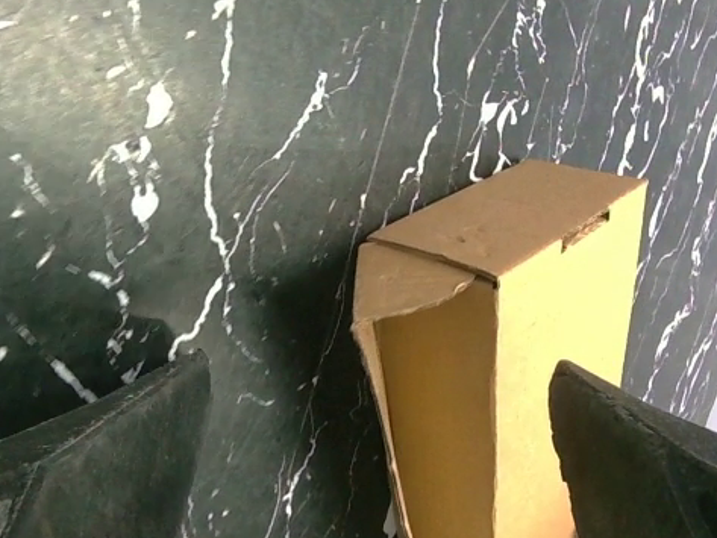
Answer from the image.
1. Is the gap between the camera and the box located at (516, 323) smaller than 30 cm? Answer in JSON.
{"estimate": true}
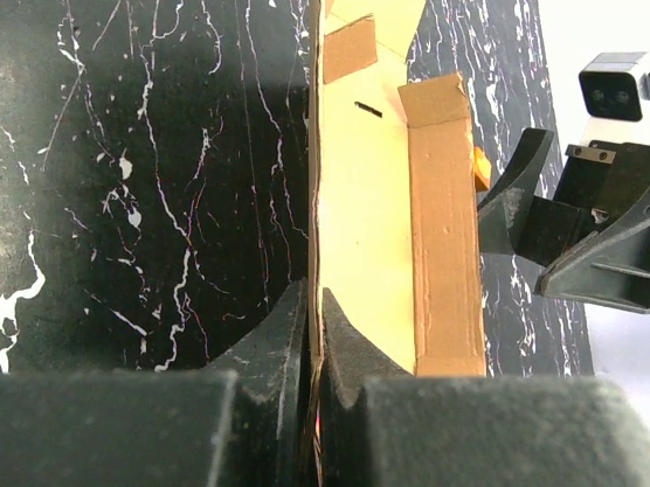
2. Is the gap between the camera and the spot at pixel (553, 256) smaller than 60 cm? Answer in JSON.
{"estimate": true}
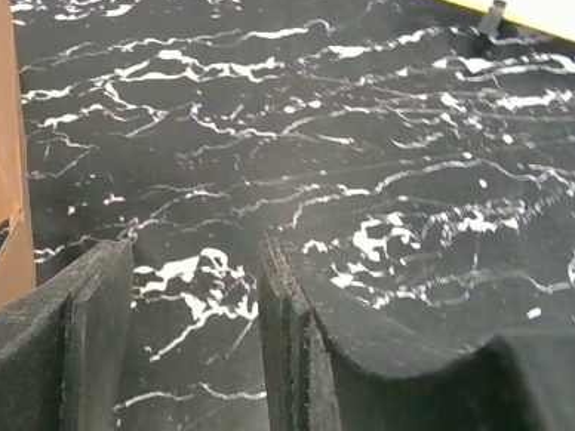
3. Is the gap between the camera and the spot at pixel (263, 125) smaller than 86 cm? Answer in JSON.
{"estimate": true}
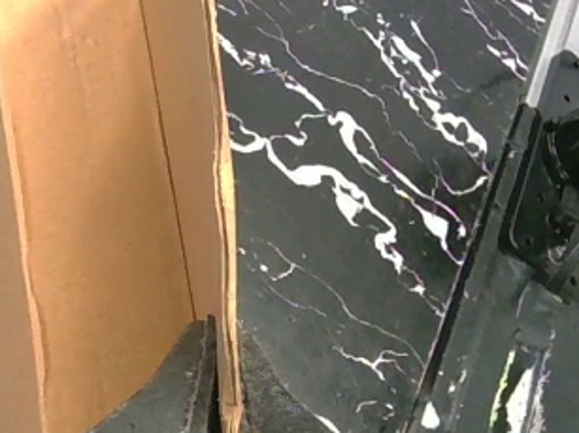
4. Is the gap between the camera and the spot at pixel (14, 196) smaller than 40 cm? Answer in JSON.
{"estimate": true}
